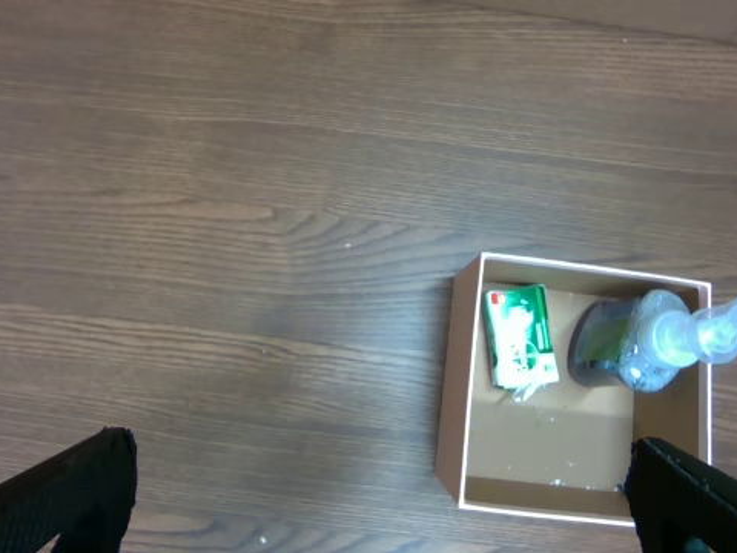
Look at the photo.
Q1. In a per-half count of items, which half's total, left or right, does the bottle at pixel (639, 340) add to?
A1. right

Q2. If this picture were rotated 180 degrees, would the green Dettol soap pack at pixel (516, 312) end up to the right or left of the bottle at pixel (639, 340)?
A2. right

